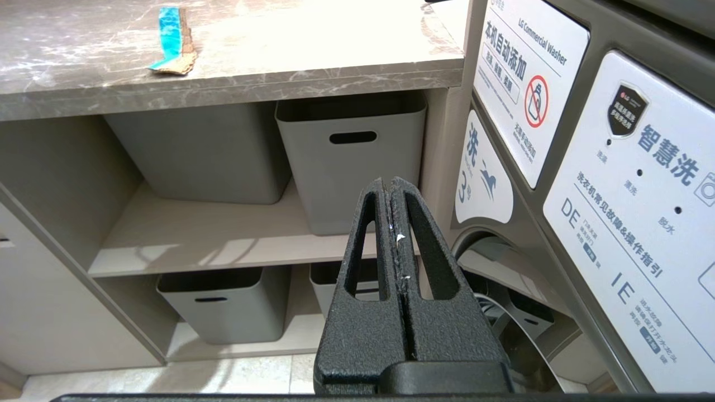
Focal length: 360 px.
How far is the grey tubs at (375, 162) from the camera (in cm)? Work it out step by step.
True size ≈ 23.5 cm
Edge pixels: (291, 169), (422, 159)
Size in pixels = √((422 − 291)² + (169 − 159)²) = 131 px
Depth = focal length × true size / size in pixels = 360 × 23.5 / 131 = 64.6 cm
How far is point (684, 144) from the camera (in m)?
0.13
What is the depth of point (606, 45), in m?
0.17
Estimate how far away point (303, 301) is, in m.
1.12
